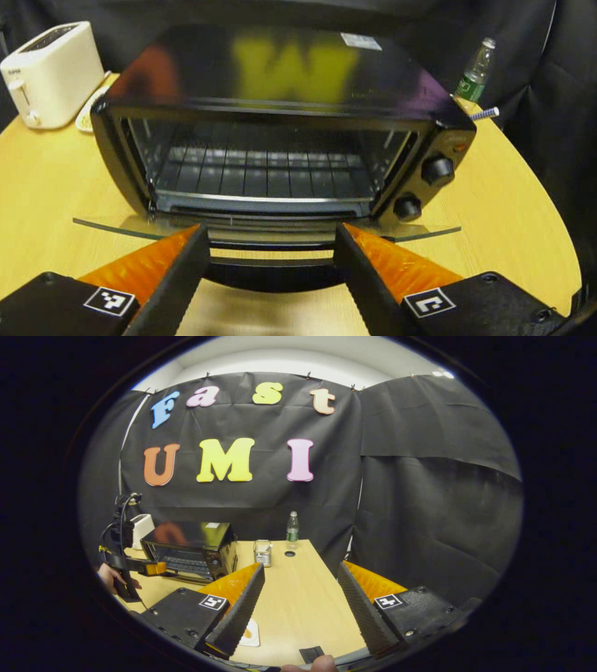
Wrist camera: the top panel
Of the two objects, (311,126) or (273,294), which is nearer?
(311,126)

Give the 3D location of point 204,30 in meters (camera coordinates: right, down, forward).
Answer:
(-0.113, -0.185, 0.285)

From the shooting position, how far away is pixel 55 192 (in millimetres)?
292

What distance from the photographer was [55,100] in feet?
1.107

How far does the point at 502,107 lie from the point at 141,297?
1.148m

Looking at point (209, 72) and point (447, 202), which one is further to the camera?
point (447, 202)

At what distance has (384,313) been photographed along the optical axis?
0.276 feet

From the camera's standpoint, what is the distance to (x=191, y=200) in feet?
0.962

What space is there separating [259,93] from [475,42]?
2.579 ft

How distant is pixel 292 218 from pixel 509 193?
409mm

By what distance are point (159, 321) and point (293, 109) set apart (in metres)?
0.167

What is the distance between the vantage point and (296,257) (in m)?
0.301

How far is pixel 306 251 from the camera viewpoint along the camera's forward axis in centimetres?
30.5

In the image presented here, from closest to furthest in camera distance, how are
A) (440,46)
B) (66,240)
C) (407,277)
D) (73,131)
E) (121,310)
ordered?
(121,310) < (407,277) < (66,240) < (73,131) < (440,46)

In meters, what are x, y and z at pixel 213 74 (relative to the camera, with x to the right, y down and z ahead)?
(-0.071, -0.088, 0.213)

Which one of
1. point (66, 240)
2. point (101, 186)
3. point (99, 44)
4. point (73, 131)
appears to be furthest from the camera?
point (99, 44)

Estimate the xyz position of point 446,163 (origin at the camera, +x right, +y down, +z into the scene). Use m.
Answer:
(0.137, 0.001, 0.236)

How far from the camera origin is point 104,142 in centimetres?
19.8

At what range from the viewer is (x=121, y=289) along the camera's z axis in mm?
80

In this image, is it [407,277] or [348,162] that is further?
[348,162]

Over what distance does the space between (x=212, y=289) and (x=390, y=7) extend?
28.53 inches

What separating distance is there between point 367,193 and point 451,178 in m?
0.099

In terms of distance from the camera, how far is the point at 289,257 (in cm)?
30.0
